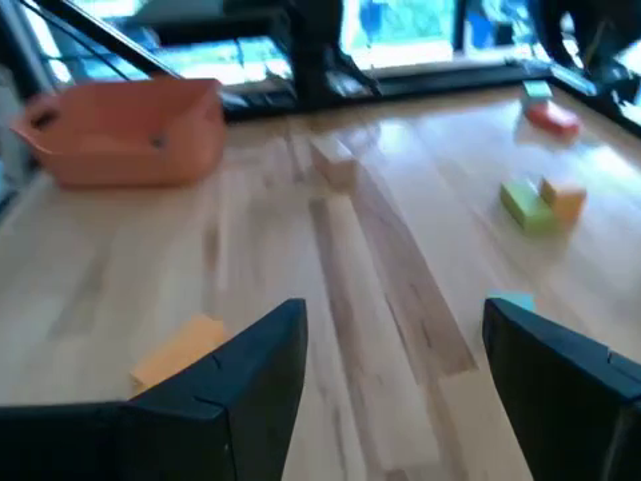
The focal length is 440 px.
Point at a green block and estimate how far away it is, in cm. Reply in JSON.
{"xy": [525, 205], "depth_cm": 40.0}
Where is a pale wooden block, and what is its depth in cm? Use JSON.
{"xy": [200, 334], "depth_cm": 29.5}
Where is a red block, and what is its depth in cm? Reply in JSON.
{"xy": [554, 119], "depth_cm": 53.6}
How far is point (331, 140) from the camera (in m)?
0.488
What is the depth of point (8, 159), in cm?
48.7
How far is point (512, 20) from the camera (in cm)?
262.2
